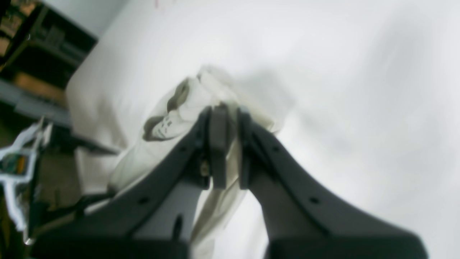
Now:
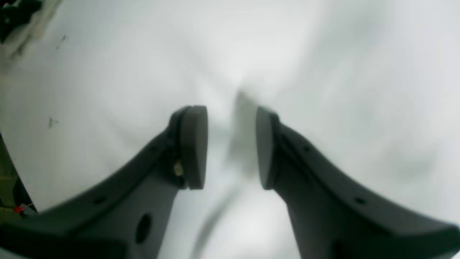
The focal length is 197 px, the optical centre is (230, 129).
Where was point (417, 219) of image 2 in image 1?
on the gripper
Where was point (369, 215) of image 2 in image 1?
on the gripper
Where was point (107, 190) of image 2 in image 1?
on the gripper
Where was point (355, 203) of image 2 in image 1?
on the gripper
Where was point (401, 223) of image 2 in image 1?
on the gripper
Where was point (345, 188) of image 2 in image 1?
on the gripper
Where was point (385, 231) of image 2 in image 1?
on the gripper
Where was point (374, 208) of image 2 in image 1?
on the gripper
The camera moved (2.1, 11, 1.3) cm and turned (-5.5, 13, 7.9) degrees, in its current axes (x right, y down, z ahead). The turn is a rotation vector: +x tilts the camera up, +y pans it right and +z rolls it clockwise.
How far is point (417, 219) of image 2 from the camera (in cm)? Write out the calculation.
Same point in image 1: it moves with the camera, so can't triangulate
Depth ~ 4.7 cm
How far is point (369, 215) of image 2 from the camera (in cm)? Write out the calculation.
Same point in image 1: it moves with the camera, so can't triangulate
Depth ~ 4.7 cm
